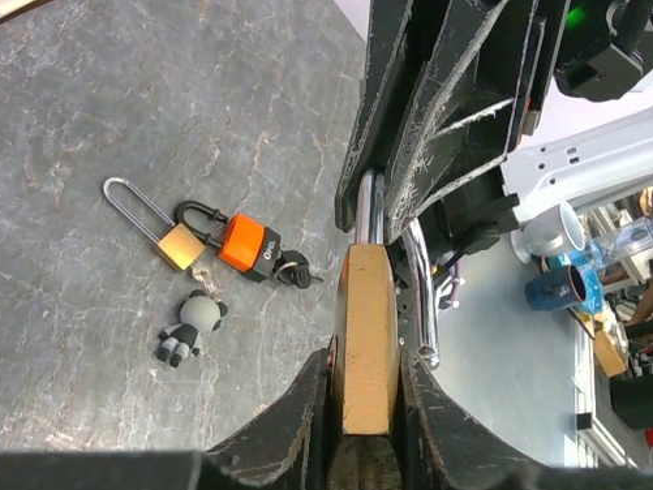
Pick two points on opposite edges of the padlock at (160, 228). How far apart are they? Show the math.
True span ≈ 8.1 cm
Opposite edges: (109, 177), (193, 261)
Apparent span = √((193 - 109)² + (261 - 177)²) = 119 px
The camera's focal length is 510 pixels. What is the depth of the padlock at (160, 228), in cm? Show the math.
Distance = focal length × true span / apparent span = 510 × 8.1 / 119 = 34.7 cm
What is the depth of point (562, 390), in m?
0.834
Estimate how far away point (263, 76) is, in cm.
51.7
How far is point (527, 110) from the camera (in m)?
0.201
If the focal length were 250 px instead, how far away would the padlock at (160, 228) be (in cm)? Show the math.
Distance = focal length × true span / apparent span = 250 × 8.1 / 119 = 17.0 cm
